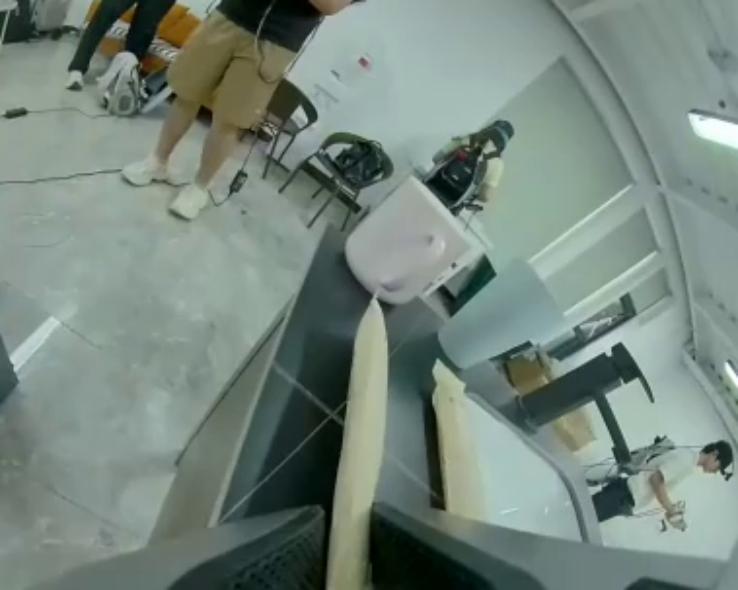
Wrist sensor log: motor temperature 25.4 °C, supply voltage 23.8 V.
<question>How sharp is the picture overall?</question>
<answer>Somewhat soft and blurry</answer>
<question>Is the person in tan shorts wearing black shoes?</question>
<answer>No, that person's shoes are white.</answer>
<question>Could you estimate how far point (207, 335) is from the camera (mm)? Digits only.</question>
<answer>981</answer>
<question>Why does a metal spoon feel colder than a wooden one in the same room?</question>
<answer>Metal conducts heat away from your hand faster than wood does.</answer>
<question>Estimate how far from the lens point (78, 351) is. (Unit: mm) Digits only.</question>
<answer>615</answer>
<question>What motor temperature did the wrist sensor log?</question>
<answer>25.4 °C</answer>
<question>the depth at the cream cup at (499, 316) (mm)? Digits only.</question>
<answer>285</answer>
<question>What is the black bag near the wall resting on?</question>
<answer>A dark chair</answer>
